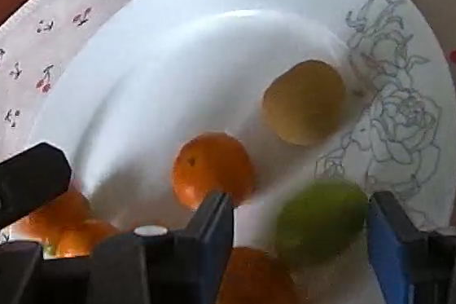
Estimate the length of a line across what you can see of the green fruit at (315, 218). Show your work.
Real size ≈ 2.4 cm
Edge pixels: (296, 194), (343, 252)
Size in the image = √((343 - 296)² + (252 - 194)²) = 75 px
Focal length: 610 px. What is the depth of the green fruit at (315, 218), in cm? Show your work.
Depth = focal length × real size / size in the image = 610 × 2.4 / 75 = 19.5 cm
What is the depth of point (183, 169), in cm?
21.0
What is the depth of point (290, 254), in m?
0.19
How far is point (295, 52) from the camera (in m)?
0.24
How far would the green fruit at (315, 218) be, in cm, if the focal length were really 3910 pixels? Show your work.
Depth = focal length × real size / size in the image = 3910 × 2.4 / 75 = 125.1 cm
